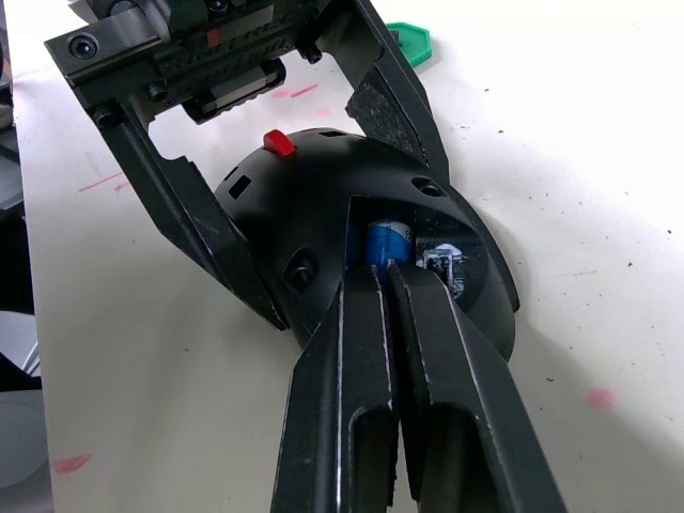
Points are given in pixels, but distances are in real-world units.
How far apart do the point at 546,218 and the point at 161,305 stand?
4.67 inches

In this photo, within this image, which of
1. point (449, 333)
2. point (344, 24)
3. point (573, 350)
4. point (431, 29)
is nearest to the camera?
point (449, 333)

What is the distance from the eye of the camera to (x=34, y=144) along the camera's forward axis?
0.201 meters

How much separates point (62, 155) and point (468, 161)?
18.0cm

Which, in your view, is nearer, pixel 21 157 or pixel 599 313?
pixel 599 313

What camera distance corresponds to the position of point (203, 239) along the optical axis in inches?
4.04

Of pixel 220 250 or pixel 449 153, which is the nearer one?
pixel 220 250

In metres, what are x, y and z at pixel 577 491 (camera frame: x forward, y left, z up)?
(0.079, -0.047, -0.047)

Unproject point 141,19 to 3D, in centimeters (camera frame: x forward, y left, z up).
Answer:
(10.0, 4.8, 5.7)

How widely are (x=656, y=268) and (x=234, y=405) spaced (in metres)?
0.114

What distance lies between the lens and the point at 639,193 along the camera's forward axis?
0.119m

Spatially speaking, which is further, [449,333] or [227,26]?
[227,26]

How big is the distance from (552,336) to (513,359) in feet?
0.038

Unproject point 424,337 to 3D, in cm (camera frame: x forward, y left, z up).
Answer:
(6.4, -1.3, -1.3)

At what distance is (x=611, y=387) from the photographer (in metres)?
0.090

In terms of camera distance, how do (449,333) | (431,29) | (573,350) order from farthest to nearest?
(431,29) → (573,350) → (449,333)

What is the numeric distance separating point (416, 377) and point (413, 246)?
1.85 inches

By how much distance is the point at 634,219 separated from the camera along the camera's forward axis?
114mm

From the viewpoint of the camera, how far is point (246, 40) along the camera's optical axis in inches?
4.80

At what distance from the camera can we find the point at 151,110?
120 mm

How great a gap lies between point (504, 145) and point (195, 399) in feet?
0.409

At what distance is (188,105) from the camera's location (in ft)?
0.457

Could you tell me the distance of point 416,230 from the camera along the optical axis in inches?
4.10
